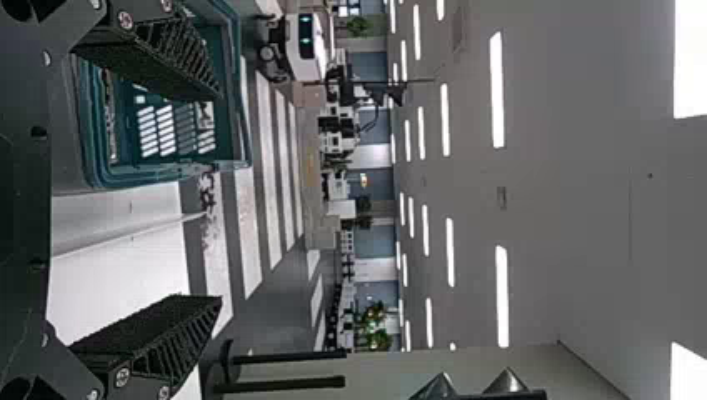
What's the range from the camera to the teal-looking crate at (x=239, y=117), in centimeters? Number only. 48.6
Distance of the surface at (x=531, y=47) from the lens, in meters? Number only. 3.290
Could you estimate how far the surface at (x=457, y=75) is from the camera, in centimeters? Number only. 554.8
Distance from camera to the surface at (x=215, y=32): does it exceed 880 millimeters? Nope.
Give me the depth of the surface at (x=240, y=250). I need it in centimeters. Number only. 314.1
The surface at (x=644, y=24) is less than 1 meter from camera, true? Nope.
